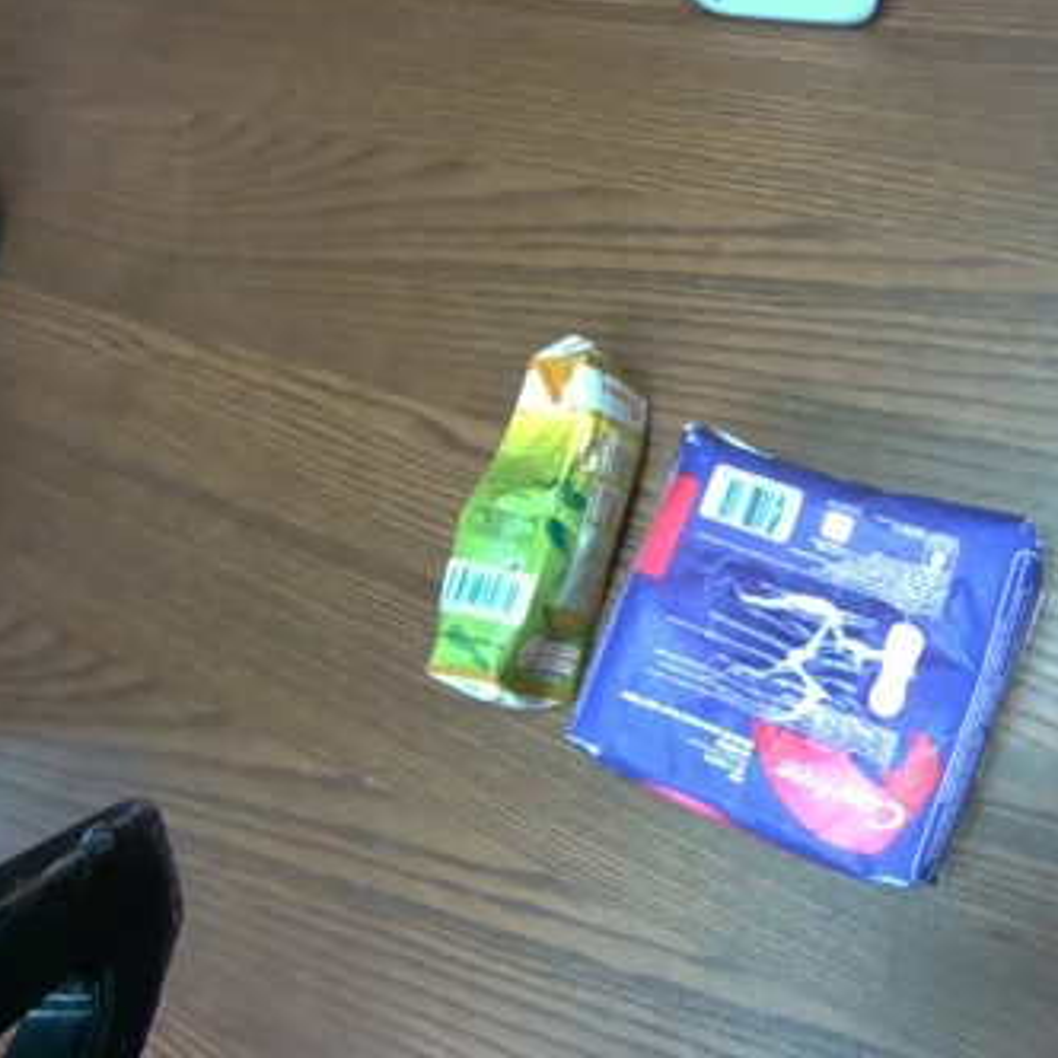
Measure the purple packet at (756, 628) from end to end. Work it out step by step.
True size: about 12.6 cm
Edges: (627, 579), (991, 717)
Size in pixels = sqrt((991 - 627)^2 + (717 - 579)^2) = 389 px
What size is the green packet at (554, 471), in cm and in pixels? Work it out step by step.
True size: about 14.0 cm
Edges: (493, 702), (589, 342)
Size in pixels = sqrt((589 - 493)^2 + (702 - 342)^2) = 373 px
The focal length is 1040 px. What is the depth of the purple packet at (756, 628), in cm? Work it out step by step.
Depth = focal length * true size / size in pixels = 1040 * 12.6 / 389 = 33.7 cm
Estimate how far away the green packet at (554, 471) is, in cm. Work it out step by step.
Depth = focal length * true size / size in pixels = 1040 * 14.0 / 373 = 39.0 cm
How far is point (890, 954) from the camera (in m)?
0.357
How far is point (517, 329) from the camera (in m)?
0.467
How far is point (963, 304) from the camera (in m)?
0.403
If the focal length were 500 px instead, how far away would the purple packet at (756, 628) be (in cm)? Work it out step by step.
Depth = focal length * true size / size in pixels = 500 * 12.6 / 389 = 16.2 cm
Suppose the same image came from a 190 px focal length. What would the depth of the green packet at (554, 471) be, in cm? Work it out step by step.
Depth = focal length * true size / size in pixels = 190 * 14.0 / 373 = 7.1 cm
